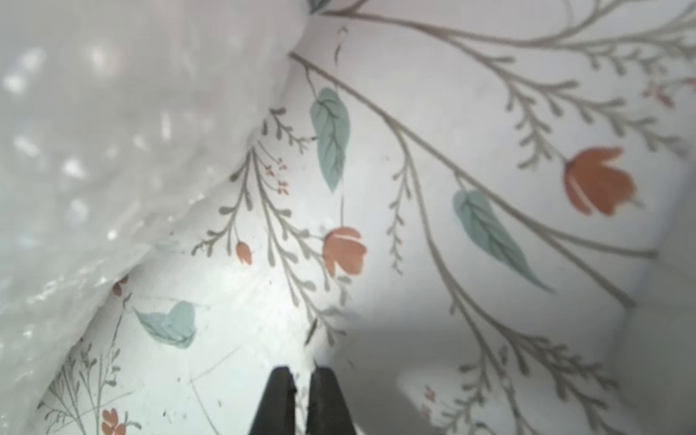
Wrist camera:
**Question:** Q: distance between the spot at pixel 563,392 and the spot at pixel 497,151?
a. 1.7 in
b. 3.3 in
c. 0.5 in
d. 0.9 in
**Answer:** a.

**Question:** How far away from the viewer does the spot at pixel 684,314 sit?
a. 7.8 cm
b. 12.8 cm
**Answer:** a.

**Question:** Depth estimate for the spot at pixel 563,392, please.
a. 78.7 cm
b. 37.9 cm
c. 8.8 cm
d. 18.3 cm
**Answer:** c.

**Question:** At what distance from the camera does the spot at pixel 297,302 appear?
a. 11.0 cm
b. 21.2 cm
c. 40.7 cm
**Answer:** a.

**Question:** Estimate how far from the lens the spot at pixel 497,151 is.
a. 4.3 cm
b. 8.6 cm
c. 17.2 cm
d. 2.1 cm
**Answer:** b.

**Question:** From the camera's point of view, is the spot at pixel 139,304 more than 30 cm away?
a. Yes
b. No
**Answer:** b.

